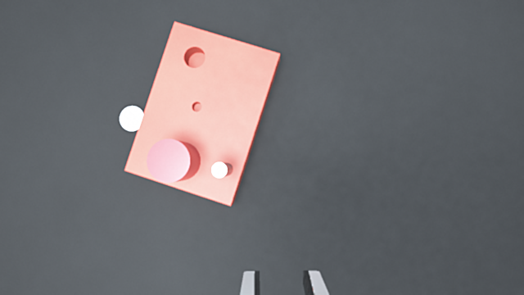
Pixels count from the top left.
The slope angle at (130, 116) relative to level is 0 degrees.
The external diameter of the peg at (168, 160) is 3.3 cm.
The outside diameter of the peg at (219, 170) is 1.1 cm.
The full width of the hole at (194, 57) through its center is 1.9 cm.
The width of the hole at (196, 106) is 0.9 cm.
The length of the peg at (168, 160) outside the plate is 3.5 cm.
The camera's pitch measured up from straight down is 4 degrees.
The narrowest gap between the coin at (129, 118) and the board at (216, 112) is 0.4 cm.
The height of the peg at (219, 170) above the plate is 3.5 cm.
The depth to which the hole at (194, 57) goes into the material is 1.5 cm.
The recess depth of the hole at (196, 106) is 0.8 cm.
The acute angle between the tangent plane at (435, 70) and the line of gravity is 90 degrees.
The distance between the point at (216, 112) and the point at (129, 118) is 8.4 cm.
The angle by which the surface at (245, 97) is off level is 0 degrees.
